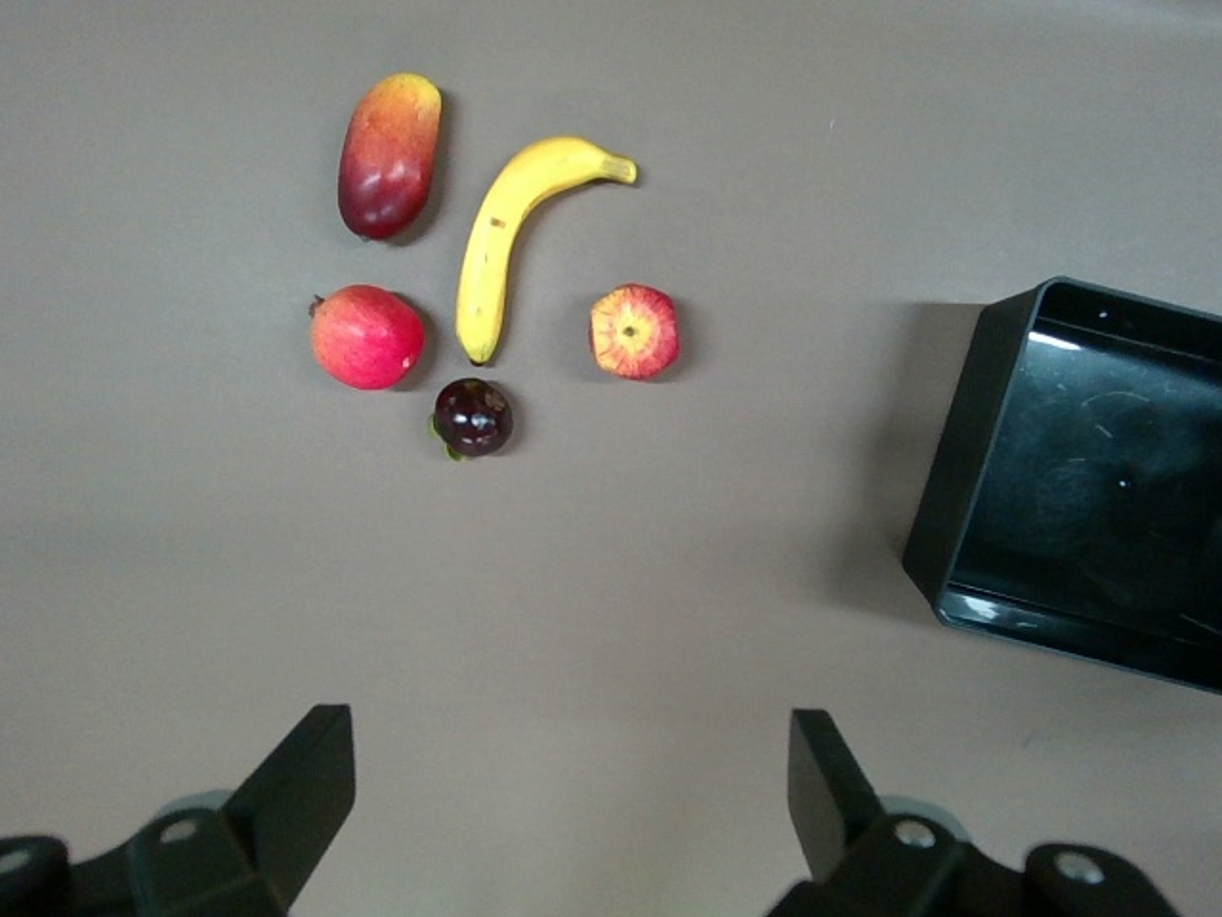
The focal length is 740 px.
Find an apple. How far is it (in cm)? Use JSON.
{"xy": [632, 331], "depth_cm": 52.4}
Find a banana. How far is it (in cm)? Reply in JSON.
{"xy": [506, 239], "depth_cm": 54.6}
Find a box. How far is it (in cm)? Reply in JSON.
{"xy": [976, 459], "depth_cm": 50.6}
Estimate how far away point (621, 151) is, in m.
0.565
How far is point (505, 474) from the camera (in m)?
0.607
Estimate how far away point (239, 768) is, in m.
0.659
